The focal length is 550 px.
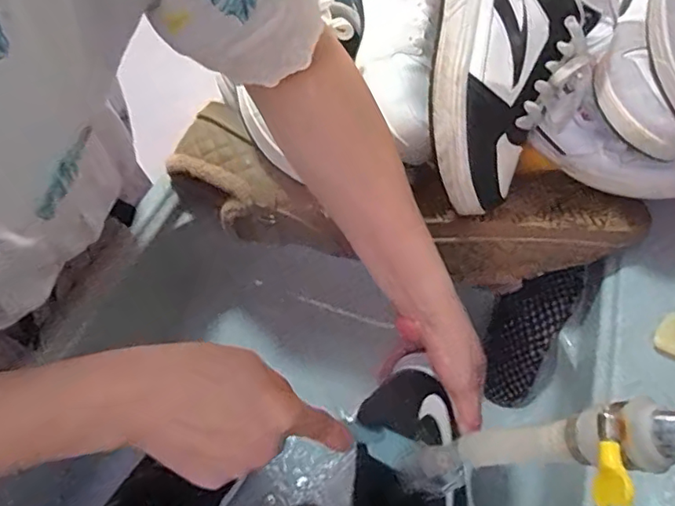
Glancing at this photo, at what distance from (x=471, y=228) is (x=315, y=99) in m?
0.209

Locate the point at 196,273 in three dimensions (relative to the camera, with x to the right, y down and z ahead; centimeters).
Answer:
(-15.9, 2.2, 64.7)

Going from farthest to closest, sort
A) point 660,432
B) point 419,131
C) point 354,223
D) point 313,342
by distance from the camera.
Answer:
1. point 313,342
2. point 419,131
3. point 354,223
4. point 660,432

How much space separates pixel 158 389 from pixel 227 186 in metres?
0.277

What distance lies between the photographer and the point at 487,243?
1.702 ft

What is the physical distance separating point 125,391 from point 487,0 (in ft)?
1.242

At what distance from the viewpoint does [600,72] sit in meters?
0.466

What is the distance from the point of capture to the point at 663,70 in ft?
1.346

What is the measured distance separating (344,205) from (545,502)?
0.344 meters

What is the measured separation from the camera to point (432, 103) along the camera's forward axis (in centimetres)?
44.5

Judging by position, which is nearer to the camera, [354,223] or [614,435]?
[614,435]

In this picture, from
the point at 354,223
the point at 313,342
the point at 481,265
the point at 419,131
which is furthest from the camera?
the point at 313,342

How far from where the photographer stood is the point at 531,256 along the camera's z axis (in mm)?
514

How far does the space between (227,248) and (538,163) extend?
35.8 centimetres

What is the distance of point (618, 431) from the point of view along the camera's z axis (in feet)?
0.752

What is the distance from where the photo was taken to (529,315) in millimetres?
573

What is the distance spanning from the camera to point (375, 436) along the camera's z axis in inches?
17.26

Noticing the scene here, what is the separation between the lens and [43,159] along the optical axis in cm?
29.2

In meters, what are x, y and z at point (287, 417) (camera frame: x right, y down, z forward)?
(-0.030, 0.101, 0.351)

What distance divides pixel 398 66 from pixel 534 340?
313mm

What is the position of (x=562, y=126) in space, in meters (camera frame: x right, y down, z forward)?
(0.205, -0.115, 0.485)

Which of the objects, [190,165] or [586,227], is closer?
[586,227]

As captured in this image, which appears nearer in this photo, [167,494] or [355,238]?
[355,238]
